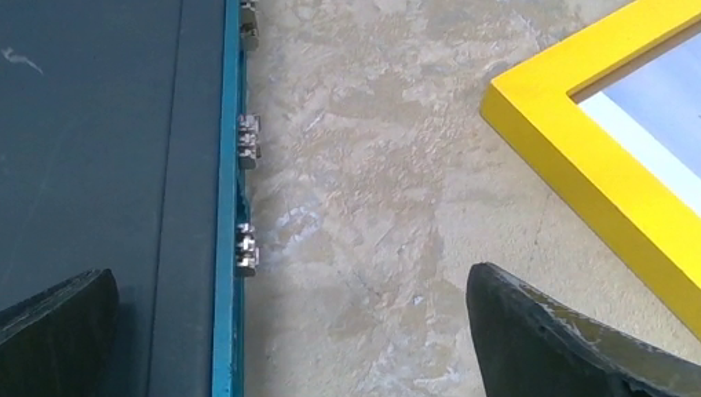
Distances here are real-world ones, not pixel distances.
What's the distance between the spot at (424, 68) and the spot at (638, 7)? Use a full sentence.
The real-world distance between the spot at (424, 68) and the spot at (638, 7) is approximately 3.6 inches.
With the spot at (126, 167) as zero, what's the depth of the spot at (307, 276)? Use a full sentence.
In this image, the spot at (307, 276) is behind the spot at (126, 167) by roughly 1.2 inches.
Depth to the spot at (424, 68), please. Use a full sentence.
The depth at the spot at (424, 68) is 9.9 inches.
